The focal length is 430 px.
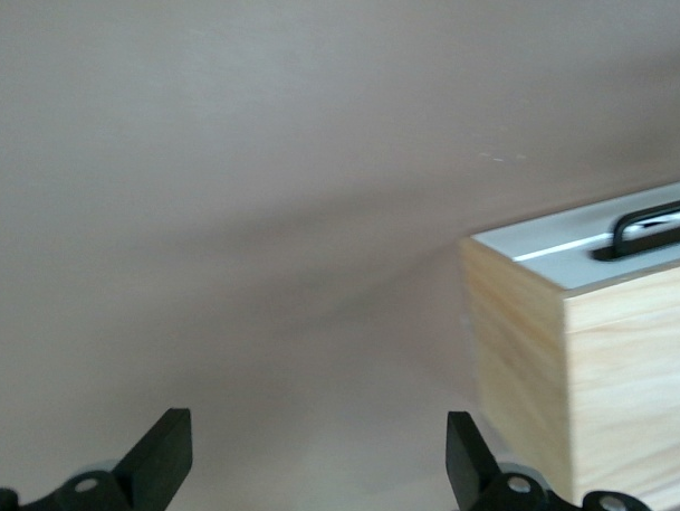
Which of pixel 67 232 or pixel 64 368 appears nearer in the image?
pixel 67 232

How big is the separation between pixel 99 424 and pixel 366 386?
328 mm

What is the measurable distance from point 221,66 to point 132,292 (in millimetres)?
261

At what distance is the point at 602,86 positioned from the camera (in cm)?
50.0

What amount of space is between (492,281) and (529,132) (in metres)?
0.186

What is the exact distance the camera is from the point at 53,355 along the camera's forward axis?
1.607 feet

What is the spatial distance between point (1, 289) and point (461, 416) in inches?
20.14

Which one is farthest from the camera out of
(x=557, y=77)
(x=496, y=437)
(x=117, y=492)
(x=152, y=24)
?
(x=496, y=437)

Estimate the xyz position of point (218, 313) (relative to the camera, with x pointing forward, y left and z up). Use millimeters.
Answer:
(506, 141, -68)

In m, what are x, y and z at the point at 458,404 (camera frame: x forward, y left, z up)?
(0.594, -0.164, -0.206)

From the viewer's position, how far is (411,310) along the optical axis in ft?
1.785

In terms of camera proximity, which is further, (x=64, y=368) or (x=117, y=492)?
(x=64, y=368)

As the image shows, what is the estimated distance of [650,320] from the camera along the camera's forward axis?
361 mm

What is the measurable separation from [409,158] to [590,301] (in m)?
0.242

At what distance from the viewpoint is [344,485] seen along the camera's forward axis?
23.71 inches

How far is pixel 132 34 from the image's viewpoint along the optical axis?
417 mm

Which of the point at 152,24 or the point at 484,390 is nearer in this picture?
the point at 152,24

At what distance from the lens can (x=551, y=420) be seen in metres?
0.409

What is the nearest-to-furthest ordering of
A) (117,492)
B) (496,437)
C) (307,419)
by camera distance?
(117,492), (307,419), (496,437)

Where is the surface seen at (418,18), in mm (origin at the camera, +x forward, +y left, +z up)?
(451, -82, 249)

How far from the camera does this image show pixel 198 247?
0.482 meters

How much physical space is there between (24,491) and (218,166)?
46.2cm

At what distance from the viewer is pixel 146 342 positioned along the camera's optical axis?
503 millimetres
